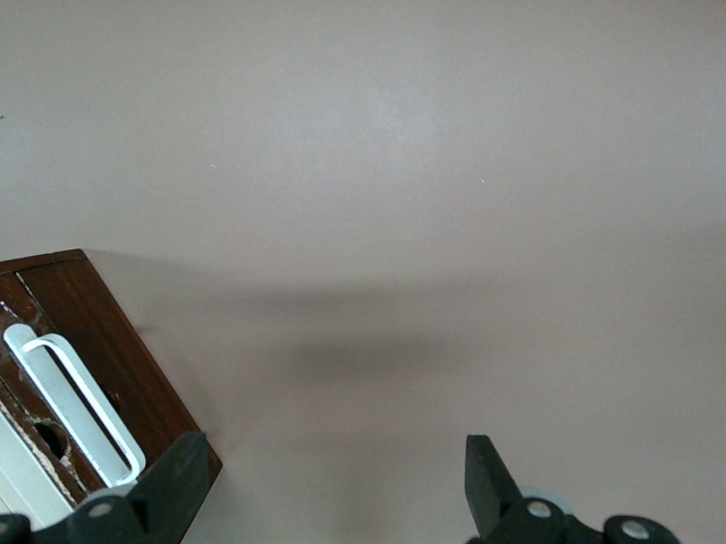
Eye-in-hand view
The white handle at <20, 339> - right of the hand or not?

Nope

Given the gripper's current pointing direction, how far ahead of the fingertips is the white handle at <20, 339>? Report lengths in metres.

0.251 metres

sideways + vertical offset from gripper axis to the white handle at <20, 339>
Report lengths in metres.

Left: 0.316 metres, down: 0.048 metres

